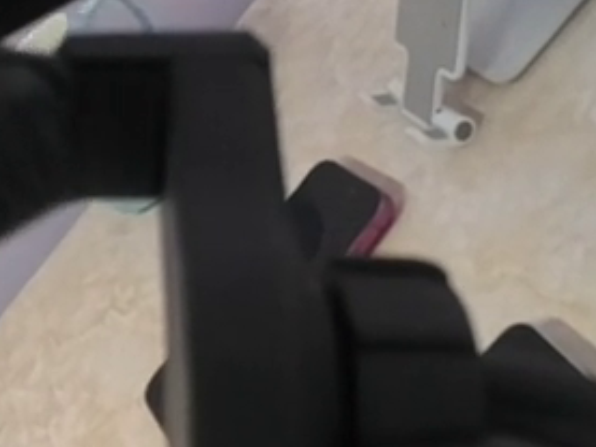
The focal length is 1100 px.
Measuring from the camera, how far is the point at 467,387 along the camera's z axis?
93 mm

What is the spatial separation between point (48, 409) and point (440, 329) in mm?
534

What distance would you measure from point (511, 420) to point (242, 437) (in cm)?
2.7

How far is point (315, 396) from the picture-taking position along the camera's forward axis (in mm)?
90

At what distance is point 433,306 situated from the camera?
9.8 cm

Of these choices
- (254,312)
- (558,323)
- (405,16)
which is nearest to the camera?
(254,312)

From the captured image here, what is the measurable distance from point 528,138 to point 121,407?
245 millimetres

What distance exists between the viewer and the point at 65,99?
0.325ft

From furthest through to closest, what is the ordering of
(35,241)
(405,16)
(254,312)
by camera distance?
(35,241)
(405,16)
(254,312)

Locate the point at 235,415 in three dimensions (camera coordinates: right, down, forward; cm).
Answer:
(-0.5, 1.5, 8.5)

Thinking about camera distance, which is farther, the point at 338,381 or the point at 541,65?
the point at 541,65

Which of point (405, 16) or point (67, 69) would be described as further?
point (405, 16)

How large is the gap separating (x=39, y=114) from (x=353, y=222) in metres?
0.38

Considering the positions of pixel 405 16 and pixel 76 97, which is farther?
pixel 405 16

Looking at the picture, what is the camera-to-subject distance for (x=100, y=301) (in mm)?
631

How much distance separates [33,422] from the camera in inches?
23.78

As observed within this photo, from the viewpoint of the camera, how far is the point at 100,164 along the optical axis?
105 millimetres

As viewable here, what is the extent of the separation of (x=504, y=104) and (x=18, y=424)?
33.5 cm

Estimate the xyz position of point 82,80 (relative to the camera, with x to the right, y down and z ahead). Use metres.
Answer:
(-0.020, -0.014, 0.102)

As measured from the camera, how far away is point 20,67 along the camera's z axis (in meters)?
0.10

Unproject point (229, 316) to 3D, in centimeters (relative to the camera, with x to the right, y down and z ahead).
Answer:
(-0.6, 0.8, 8.9)

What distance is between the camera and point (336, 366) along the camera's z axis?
9.4 cm

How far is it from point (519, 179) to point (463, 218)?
2.8cm
